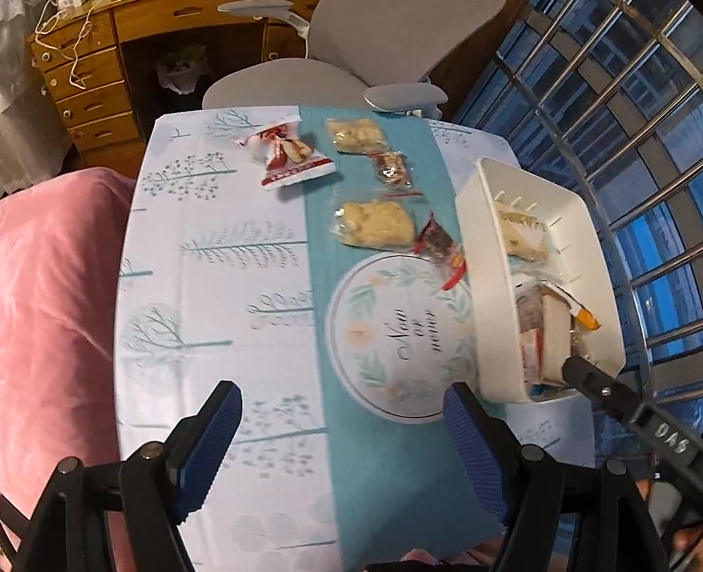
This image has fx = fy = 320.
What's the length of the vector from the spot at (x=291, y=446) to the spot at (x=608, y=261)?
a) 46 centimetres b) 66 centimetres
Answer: b
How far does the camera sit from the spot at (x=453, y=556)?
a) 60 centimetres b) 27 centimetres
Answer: b
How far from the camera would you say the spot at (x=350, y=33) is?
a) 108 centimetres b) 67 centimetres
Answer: b
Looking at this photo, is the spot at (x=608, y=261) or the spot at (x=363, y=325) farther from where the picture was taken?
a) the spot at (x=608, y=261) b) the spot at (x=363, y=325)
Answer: a
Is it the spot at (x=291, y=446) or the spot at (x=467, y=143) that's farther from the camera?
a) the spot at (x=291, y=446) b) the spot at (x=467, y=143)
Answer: b
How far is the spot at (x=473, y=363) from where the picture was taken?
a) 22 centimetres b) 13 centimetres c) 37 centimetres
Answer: c
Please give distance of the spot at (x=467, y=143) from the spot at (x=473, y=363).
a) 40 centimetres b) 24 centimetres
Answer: a
